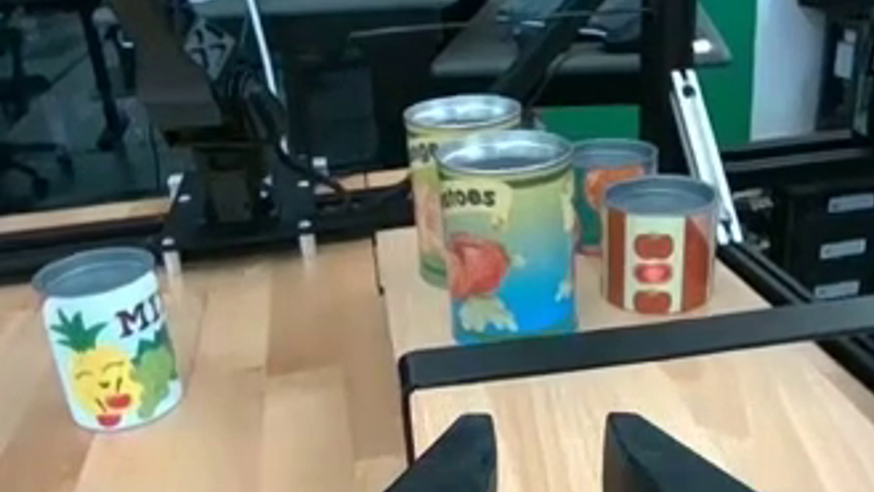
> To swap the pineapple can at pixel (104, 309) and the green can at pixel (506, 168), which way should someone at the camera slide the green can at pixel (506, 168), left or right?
left
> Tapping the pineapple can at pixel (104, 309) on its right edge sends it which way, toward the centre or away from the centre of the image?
away from the centre
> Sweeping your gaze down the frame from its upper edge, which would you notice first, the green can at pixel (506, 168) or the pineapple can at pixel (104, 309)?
the green can
